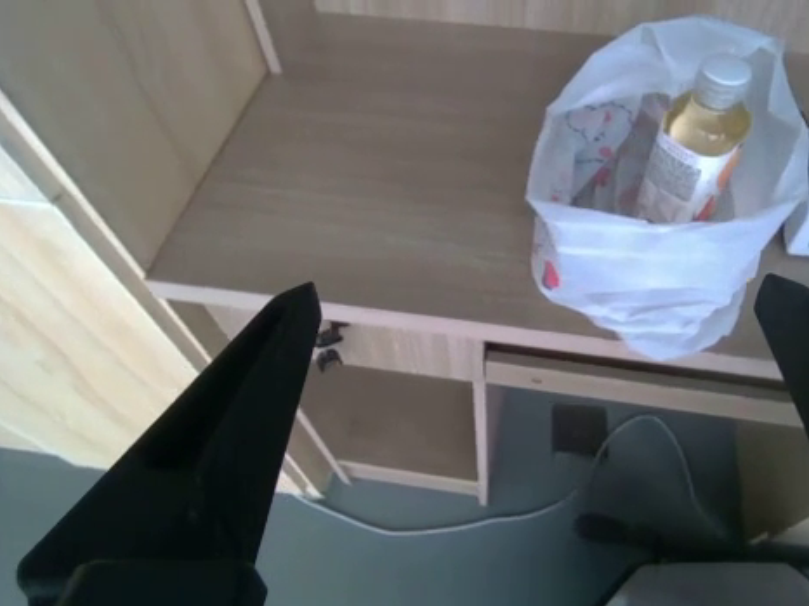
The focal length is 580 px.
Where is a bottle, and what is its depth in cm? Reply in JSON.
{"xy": [709, 120], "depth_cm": 44.5}
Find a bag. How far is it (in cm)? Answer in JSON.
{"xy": [653, 278], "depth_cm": 43.5}
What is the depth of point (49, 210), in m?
0.445
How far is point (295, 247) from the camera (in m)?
0.559
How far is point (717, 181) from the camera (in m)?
0.487
